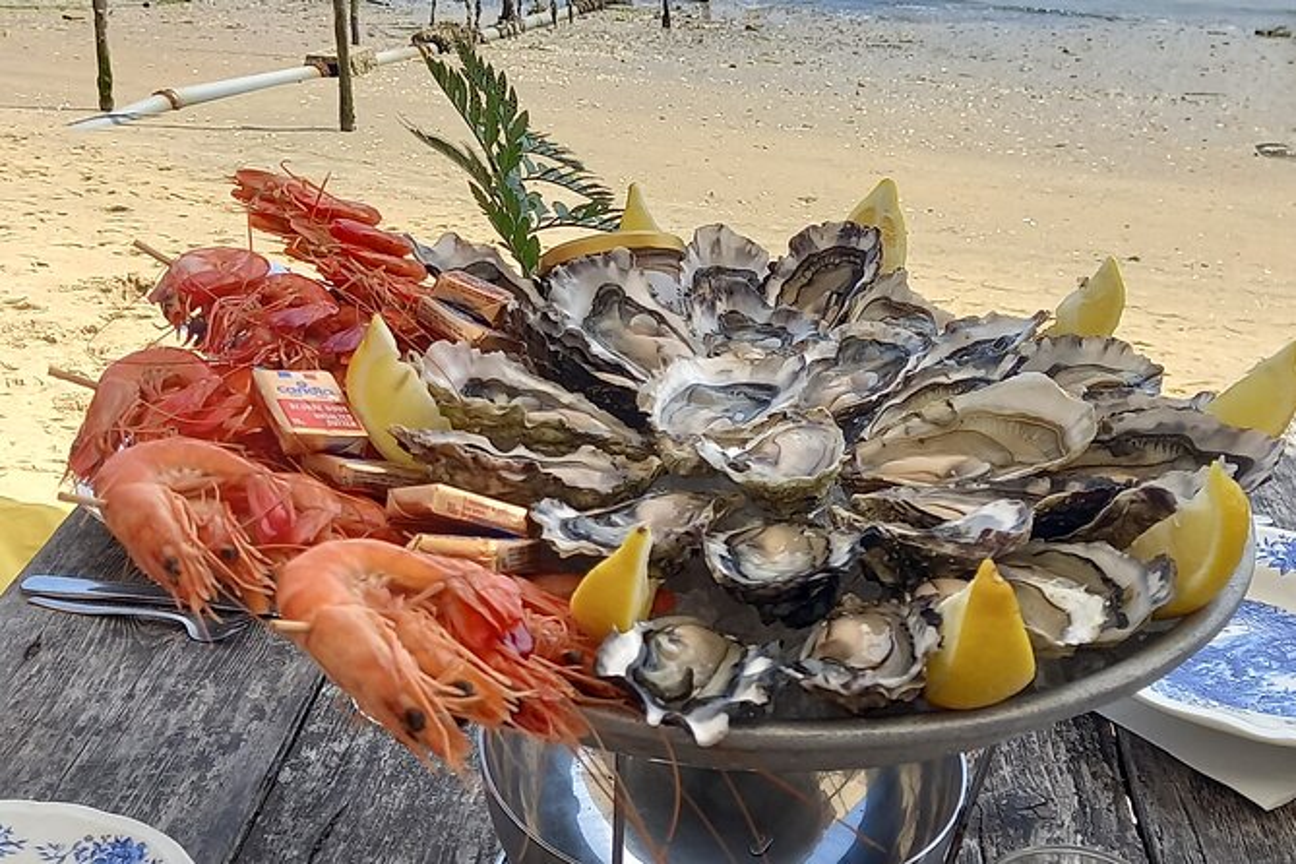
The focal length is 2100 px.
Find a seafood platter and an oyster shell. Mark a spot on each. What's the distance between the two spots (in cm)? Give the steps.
Seafood platter: pixel (671, 489), depth ≈ 73.9 cm
Oyster shell: pixel (527, 469), depth ≈ 72.0 cm
Gap in the image plane ≈ 5.0 cm
Depth gap = 73.9 − 72.0 = 1.9 cm
Total distance = √(gap in the image plane² + depth gap²) = √(5.0² + 1.9²) = 5.3 cm
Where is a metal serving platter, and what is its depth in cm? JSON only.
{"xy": [940, 725], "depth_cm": 63.6}
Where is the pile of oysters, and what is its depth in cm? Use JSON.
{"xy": [820, 463], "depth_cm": 72.3}
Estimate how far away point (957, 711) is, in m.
0.641
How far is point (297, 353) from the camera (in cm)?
83.3
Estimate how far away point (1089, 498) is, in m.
0.702
